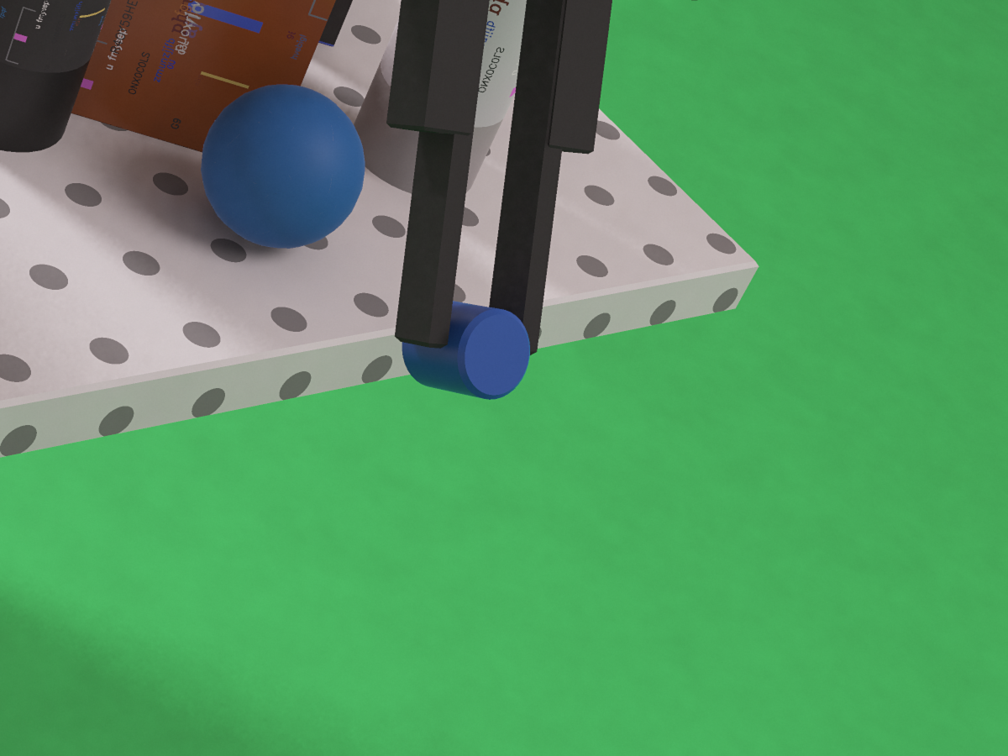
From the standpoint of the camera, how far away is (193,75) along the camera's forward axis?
3.568 ft

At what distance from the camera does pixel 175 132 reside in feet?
3.622

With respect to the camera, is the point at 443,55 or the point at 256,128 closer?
the point at 443,55

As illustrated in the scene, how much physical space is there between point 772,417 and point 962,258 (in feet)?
1.760

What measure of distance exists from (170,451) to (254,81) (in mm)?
1164

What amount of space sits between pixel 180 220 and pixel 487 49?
6.01 inches

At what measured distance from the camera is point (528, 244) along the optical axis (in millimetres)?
741

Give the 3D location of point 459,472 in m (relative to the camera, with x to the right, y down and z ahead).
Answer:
(-0.040, 0.086, 2.363)

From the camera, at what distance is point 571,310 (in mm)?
1144

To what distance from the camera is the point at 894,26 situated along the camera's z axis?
3510mm

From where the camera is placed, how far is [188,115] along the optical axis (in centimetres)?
109.9

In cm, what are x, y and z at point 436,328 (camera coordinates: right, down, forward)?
(-1.9, -1.4, 72.3)

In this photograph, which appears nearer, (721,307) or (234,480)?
(721,307)

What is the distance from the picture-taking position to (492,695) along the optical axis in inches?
84.41

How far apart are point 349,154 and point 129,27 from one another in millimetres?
110

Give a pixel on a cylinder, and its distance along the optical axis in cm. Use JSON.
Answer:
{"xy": [474, 354], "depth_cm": 72.4}

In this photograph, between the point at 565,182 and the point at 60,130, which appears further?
the point at 565,182

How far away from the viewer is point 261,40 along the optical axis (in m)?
1.079
